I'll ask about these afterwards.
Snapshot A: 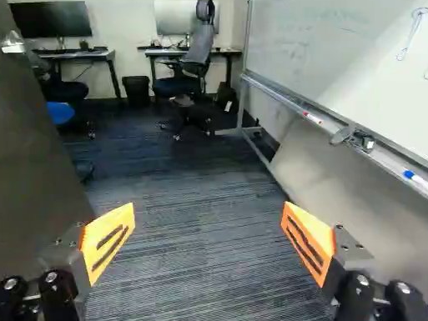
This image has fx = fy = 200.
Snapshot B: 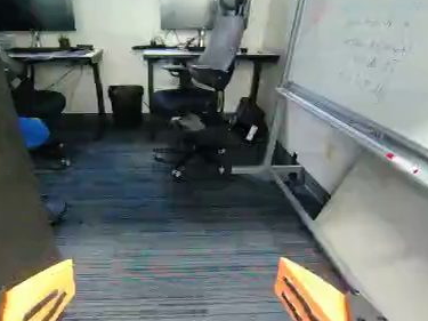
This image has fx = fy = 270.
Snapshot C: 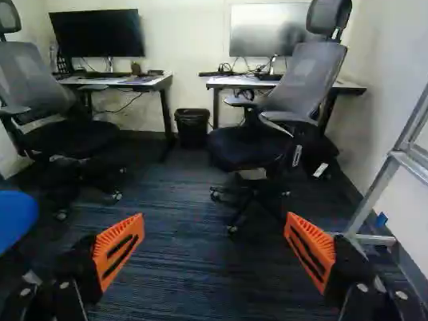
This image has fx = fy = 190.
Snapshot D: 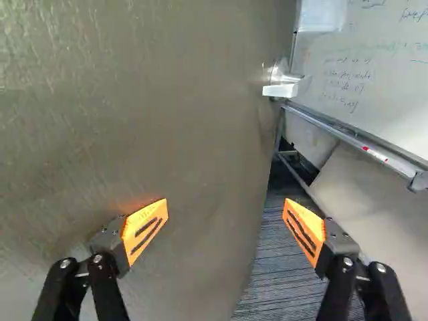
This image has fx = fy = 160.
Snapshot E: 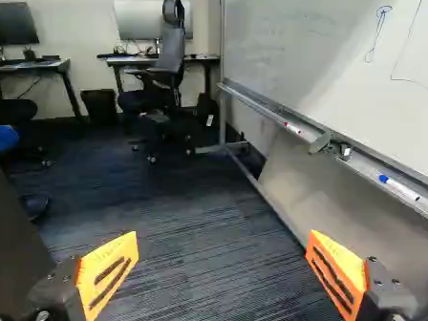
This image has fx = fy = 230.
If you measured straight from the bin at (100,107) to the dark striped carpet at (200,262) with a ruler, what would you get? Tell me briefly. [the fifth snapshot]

Roughly 248 centimetres.

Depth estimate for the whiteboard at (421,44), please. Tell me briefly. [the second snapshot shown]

101 centimetres, roughly.

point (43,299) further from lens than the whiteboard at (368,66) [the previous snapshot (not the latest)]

no

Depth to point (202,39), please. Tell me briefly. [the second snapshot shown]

Approximately 306 centimetres.

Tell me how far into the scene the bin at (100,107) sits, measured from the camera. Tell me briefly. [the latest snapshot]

Roughly 291 centimetres.

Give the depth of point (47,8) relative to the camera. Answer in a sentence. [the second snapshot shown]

It's roughly 250 centimetres from the lens.

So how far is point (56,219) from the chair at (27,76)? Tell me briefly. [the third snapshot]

Best guess: 96 centimetres.

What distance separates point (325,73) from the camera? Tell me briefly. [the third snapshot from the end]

Somewhere near 93 centimetres.

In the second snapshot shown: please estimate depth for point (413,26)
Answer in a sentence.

The depth is 104 centimetres.

